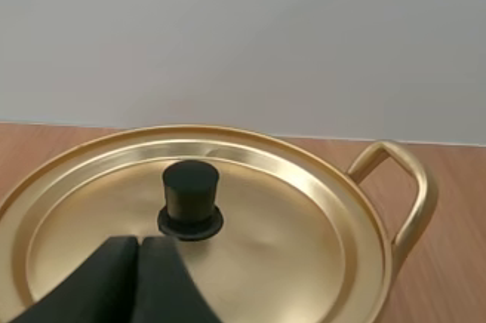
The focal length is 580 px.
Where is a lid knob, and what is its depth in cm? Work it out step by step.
Position in the image: (188, 218)
Edges: (191, 160), (191, 240)
Span in the image = 240 − 160 = 80 px
Real span ≈ 3.1 cm
Distance from the camera = focal length × real span ÷ span in the image = 580 × 3.1 ÷ 80 = 22.5 cm
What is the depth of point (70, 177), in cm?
27.4
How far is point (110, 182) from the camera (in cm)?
27.5
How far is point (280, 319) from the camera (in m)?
0.196
